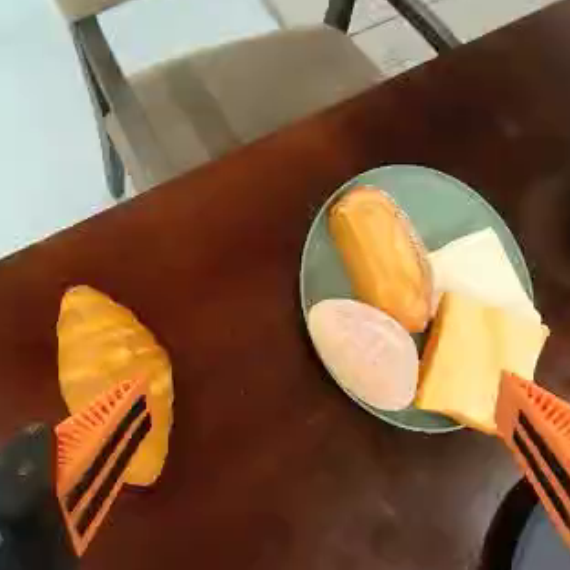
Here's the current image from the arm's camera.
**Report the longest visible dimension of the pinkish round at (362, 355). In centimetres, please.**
11 cm.

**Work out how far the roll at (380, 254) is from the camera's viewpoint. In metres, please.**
0.36 m.

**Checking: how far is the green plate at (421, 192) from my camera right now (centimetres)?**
45 cm.

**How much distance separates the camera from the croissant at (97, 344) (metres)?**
0.29 m.

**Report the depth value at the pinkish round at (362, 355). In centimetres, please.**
34 cm.

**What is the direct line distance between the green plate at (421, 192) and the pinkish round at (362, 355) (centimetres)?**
20 cm.

